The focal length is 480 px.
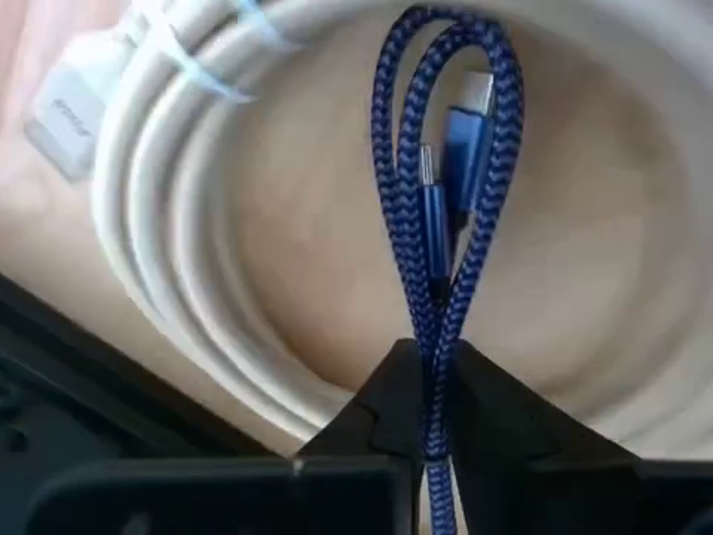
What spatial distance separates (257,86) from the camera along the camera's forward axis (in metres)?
0.095

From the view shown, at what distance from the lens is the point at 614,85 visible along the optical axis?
0.284 ft

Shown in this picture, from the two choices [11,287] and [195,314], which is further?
[11,287]

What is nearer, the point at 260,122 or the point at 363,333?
the point at 260,122

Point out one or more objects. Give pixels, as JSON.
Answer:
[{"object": "blue braided USB cable", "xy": [428, 223]}]

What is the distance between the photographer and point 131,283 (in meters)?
0.120

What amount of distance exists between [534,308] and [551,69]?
0.057 m

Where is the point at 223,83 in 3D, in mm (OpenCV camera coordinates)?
(-25, -35, 92)

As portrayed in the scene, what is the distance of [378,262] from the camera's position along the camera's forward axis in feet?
0.398

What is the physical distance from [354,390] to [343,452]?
0.076 m

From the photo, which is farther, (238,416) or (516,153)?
(238,416)

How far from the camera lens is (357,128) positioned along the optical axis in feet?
0.344

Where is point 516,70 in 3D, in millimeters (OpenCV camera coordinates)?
(27, -33, 80)

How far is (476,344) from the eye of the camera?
0.130m

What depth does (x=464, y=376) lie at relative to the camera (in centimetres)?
8.4

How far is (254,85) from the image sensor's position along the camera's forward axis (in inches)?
3.71
